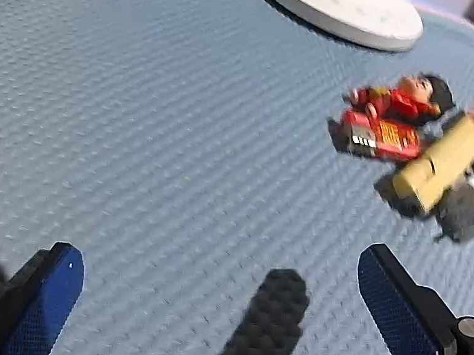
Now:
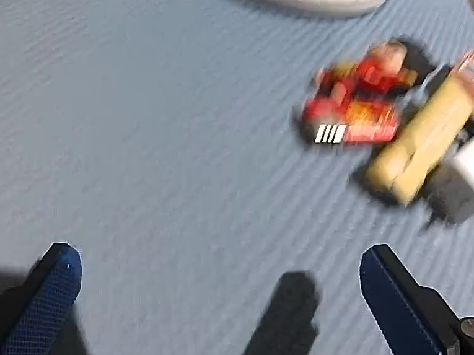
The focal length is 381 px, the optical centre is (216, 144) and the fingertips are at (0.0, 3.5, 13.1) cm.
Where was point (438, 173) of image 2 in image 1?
[451, 194]
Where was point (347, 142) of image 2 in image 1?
[377, 151]
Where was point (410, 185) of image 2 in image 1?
[429, 197]
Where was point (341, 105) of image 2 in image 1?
[374, 120]
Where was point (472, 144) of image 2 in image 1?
out of view
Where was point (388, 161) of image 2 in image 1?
[412, 173]
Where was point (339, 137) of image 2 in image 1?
[371, 145]
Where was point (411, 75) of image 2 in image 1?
[436, 107]
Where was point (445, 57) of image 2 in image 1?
[460, 102]
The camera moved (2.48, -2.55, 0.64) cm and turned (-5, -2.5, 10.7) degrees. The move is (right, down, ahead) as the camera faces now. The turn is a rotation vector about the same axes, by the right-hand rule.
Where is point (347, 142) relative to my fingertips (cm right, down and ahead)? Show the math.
Match in image 1: (377, 151)
Lens distortion: large, but it has little effect on this depth
With the camera's turn undone = (377, 151) rotated by (5, 2.5, -10.7) degrees = (393, 85)
Parallax in y = 85 − 142 = -57 px
Pixels from centre = 85 − 144 = -59 px
Depth = (focal length × move down − pixels from centre × move ahead) / parallax = (381 × (-2.55) − (-59) × 0.64) / (-57) = (-971.55 − (-37.76)) / (-57) = -933.79 / (-57) = 16.4 cm
Right of the camera ≈ 5.9 cm
Down from the camera ≈ -0.1 cm
From the fingertips = (right, down, depth) − fingertips = (5.9, -0.1, 16.4) − (0.0, 3.5, 13.1) = (5.9, -3.6, 3.3) cm
Between the fingers? no
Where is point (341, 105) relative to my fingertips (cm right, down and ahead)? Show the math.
Match in image 1: (374, 120)
Lens distortion: large, but it has little effect on this depth
With the camera's turn undone = (374, 120) rotated by (5, 2.5, -10.7) degrees = (385, 54)
Parallax in y = 54 − 105 = -51 px
Pixels from centre = 54 − 144 = -90 px
Depth = (focal length × move down − pixels from centre × move ahead) / parallax = (381 × (-2.55) − (-90) × 0.64) / (-51) = (-971.55 − (-57.6)) / (-51) = -913.95 / (-51) = 17.9 cm
Right of the camera ≈ 6.1 cm
Down from the camera ≈ -1.9 cm
From the fingertips = (right, down, depth) − fingertips = (6.1, -1.9, 17.9) − (0.0, 3.5, 13.1) = (6.1, -5.4, 4.8) cm
Between the fingers? no
